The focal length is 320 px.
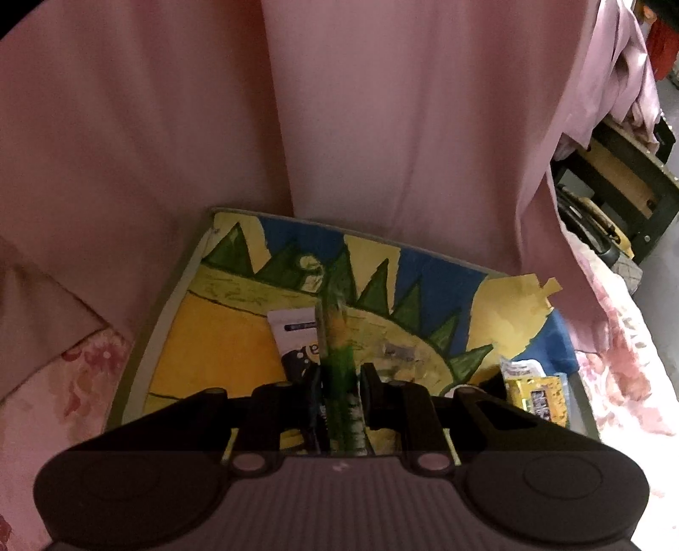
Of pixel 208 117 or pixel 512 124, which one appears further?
pixel 512 124

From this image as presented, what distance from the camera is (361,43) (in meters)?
0.15

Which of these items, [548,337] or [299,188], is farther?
[548,337]

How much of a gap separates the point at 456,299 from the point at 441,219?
0.08m

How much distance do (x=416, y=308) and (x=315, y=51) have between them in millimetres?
223

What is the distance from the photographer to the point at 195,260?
239mm

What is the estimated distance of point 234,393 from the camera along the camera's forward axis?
188mm

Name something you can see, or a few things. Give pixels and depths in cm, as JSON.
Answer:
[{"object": "painted shallow tray", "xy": [140, 360], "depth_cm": 16.2}]

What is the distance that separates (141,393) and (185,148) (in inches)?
6.88

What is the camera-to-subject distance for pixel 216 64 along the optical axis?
15.7 cm

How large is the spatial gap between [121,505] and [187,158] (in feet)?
0.77

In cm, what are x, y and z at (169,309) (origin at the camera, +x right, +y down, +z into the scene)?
(-12.2, 1.0, 20.0)

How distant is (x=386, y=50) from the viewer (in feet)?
0.52

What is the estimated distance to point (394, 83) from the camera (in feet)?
0.60

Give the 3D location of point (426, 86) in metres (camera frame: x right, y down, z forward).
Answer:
(0.067, -0.166, 0.203)

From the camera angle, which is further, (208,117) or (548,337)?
(548,337)

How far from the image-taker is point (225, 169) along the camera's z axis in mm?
226

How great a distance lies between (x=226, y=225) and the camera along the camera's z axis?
26.0 cm
